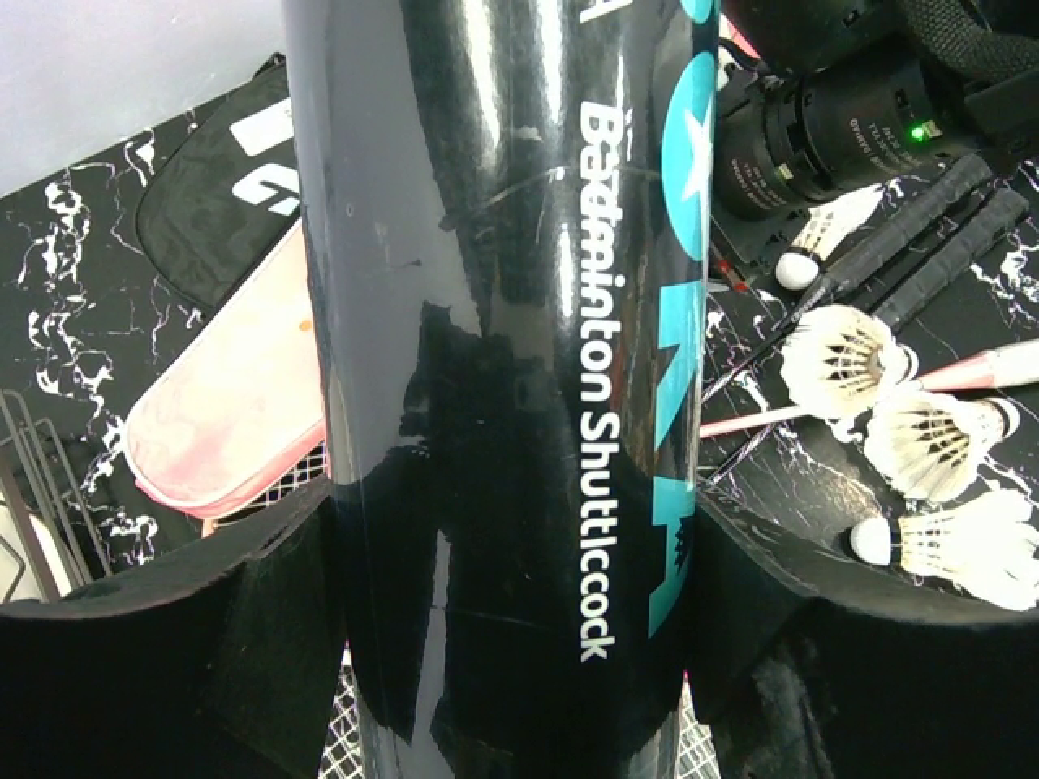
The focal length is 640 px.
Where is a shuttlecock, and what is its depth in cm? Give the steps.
Pixel: (929, 442)
Edges: (934, 502), (945, 395)
Size in pixels = √((945 − 934)² + (502 − 395)²) = 108 px
True size ≈ 6.3 cm
Distance = focal length × true size / size in pixels = 640 × 6.3 / 108 = 37.3 cm
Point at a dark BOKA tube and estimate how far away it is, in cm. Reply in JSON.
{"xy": [507, 247], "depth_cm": 8.0}
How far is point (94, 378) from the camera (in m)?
0.452
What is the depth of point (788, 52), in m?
0.217
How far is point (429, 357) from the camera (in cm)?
8.5
